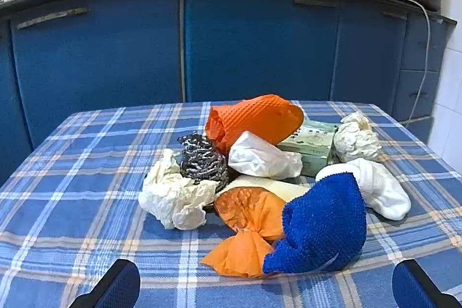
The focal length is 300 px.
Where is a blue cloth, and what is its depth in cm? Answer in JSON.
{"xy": [323, 223], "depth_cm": 17.5}
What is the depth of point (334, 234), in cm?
17.9
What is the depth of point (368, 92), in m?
1.009
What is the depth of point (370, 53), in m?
0.921
